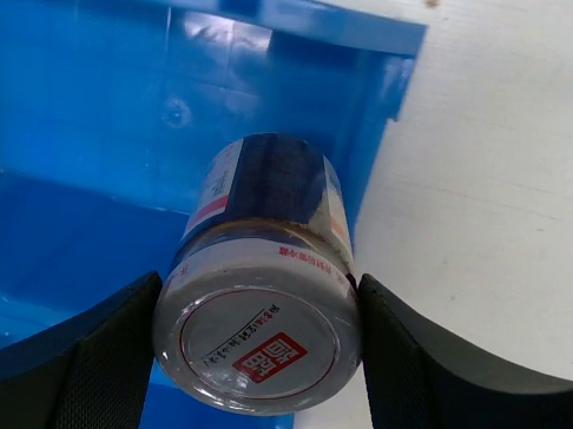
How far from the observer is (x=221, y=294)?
120 millimetres

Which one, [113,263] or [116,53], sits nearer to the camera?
[113,263]

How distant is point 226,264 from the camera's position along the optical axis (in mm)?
119

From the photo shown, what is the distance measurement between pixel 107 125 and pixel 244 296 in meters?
0.197

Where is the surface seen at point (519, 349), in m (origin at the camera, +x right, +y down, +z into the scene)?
(0.161, 0.094, 0.317)

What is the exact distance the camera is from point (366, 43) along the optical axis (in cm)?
15.5

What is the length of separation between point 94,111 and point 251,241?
19.3 centimetres

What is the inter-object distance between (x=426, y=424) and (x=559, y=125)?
0.761 feet

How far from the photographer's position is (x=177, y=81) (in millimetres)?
262

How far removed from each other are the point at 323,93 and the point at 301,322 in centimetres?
16.5

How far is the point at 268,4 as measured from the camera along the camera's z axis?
139mm

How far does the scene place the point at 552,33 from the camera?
236 mm

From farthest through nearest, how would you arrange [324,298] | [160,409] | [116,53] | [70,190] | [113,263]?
[160,409] > [70,190] > [116,53] > [113,263] > [324,298]

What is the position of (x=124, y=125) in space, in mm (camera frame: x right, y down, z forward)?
(-97, -53, 275)

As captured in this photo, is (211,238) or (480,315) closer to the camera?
(211,238)

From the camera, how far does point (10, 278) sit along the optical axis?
0.209 metres

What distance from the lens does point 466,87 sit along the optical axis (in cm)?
25.1

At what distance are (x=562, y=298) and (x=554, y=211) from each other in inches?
2.54

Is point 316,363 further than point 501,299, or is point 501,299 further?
point 501,299

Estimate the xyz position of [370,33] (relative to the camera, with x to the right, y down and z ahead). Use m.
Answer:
(0.028, -0.060, 0.156)

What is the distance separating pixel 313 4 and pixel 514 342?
27.6cm

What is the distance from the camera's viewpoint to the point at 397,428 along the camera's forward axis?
9.6 cm

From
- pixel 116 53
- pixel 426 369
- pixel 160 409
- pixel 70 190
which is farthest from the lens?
pixel 160 409
